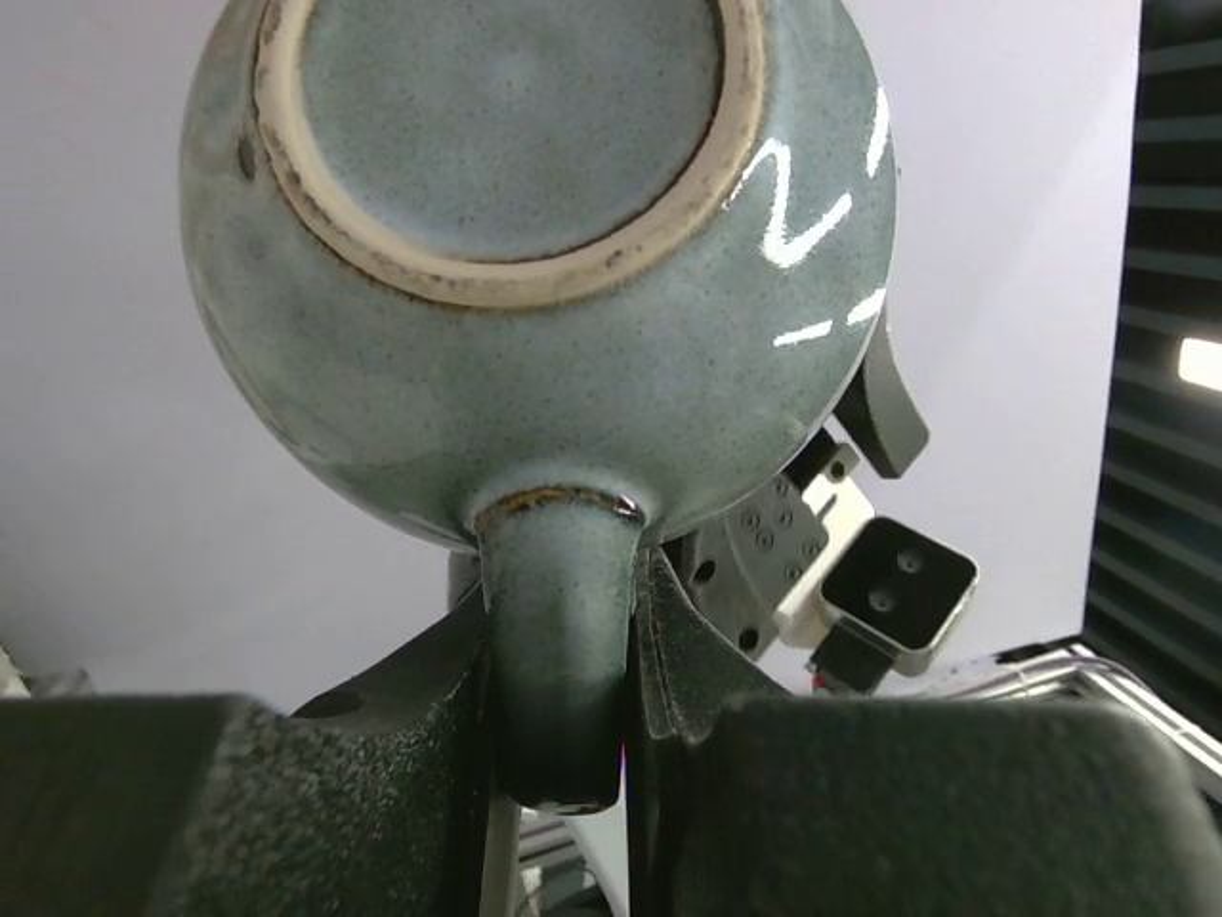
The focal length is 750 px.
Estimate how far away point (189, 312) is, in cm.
52.3
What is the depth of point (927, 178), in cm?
57.5
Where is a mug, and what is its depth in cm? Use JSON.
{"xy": [537, 262], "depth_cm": 7.6}
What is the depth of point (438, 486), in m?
0.088
